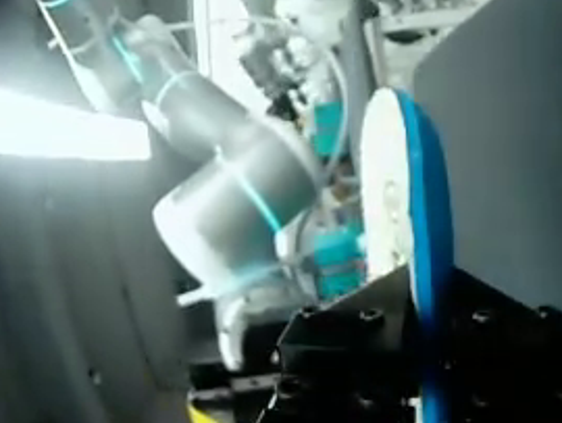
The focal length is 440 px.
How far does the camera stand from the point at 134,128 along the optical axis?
3388mm

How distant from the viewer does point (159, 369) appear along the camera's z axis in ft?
16.133

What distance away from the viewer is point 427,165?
0.099 m

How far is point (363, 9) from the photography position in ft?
4.131

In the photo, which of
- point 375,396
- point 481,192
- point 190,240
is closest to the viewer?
point 375,396

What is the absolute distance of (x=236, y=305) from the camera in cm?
36.0

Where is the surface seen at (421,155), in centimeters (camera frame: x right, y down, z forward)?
(3.3, -1.3, 10.0)

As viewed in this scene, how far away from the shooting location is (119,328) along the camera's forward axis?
4294mm

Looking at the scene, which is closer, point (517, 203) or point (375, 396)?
point (375, 396)

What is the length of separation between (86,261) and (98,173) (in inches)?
33.77

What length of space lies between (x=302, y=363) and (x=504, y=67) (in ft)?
1.160

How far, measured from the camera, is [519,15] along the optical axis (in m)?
0.286

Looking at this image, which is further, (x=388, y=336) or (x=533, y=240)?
(x=533, y=240)

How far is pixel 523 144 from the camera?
335mm

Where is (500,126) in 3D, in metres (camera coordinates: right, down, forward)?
(0.206, -0.078, 0.373)

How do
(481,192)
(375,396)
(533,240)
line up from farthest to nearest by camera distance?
(481,192) → (533,240) → (375,396)

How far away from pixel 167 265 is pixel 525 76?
215.67 inches

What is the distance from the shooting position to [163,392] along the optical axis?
4.871m

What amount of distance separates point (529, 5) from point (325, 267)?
1.853 meters

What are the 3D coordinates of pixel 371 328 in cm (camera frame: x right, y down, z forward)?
(1.7, 2.4, 8.8)

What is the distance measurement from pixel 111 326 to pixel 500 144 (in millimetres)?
4433

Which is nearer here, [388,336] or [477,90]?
[388,336]

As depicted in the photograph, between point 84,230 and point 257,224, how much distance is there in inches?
154.76
